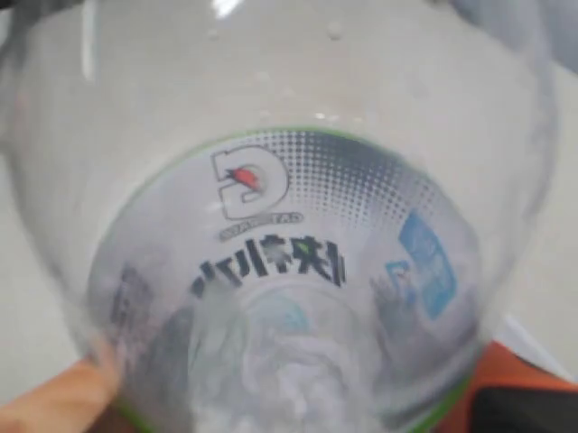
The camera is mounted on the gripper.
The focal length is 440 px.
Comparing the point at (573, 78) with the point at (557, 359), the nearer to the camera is the point at (557, 359).
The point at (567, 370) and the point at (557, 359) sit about 0.3 in from each other.
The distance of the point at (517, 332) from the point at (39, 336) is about 13.9 in.
